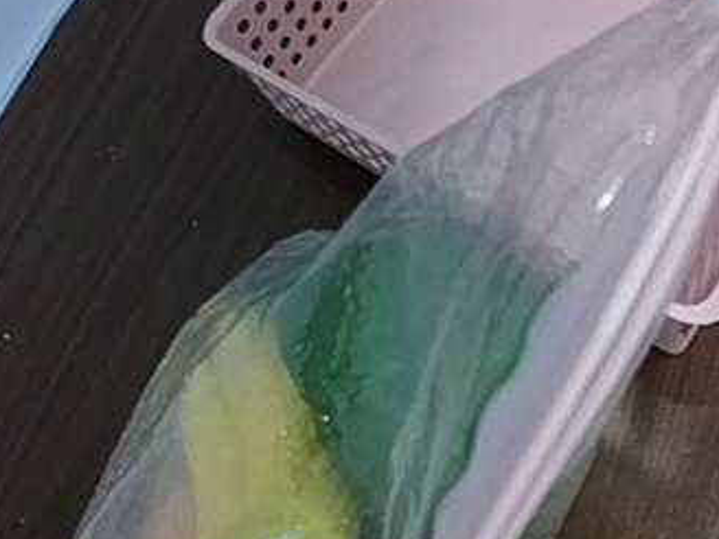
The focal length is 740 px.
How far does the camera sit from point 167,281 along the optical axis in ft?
1.38

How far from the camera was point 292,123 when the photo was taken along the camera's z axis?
17.15 inches

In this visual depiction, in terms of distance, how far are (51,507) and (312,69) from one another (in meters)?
0.30

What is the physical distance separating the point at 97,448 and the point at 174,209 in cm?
15.0

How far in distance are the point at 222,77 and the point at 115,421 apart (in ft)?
0.75

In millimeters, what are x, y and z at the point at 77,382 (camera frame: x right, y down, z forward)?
(-168, 69, 417)

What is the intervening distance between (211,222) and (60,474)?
0.17 metres

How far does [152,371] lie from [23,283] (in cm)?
13.2

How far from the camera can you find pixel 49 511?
1.283 feet

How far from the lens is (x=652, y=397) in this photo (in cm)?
31.3

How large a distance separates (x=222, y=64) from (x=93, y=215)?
0.13 m

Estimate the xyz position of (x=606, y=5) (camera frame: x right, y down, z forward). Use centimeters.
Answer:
(14.3, -15.2, 39.2)

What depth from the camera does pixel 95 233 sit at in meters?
0.46

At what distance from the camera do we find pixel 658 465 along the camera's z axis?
0.30 m

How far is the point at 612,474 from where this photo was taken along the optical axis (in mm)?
307

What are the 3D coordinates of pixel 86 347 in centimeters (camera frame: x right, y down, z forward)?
(-16.4, 4.9, 42.4)

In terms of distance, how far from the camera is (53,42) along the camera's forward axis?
0.55 m

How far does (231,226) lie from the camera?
42.2 centimetres
